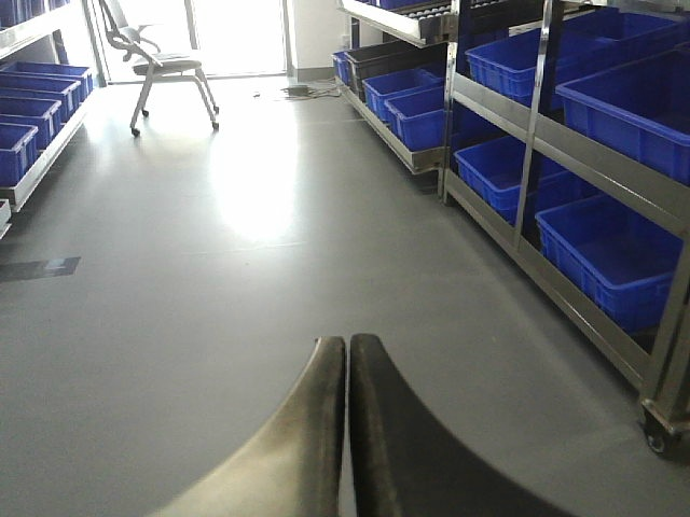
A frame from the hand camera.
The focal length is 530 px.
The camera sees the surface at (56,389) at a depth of 1.46 metres.
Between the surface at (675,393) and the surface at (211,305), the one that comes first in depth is the surface at (675,393).
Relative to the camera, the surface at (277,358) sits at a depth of 1.54 metres.
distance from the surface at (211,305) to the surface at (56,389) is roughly 0.51 metres
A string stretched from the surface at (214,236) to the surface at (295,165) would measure 0.87 metres.
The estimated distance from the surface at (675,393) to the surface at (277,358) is 0.98 metres.
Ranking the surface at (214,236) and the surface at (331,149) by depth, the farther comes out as the surface at (331,149).
